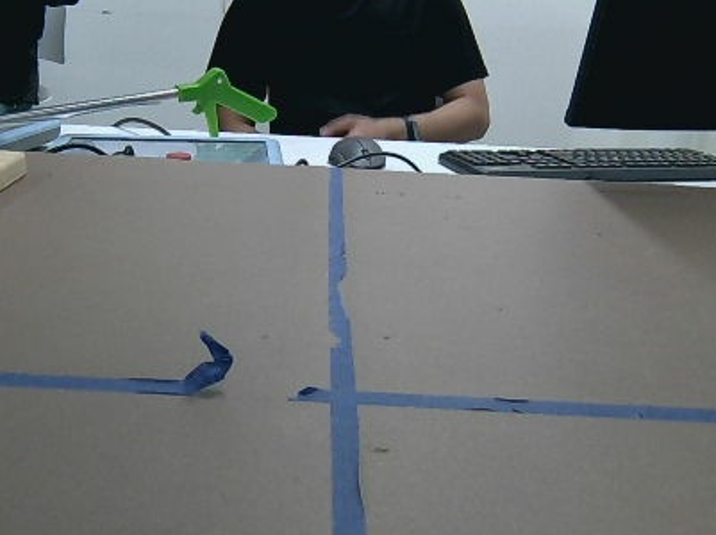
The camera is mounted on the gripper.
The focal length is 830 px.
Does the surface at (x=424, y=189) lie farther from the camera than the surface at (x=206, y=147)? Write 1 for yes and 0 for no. 0
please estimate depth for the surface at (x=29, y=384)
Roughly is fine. 31 centimetres
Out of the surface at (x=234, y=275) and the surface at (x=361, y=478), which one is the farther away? the surface at (x=234, y=275)
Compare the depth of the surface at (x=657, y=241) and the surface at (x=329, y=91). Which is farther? the surface at (x=329, y=91)
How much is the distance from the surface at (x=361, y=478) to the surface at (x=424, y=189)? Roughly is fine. 40 centimetres
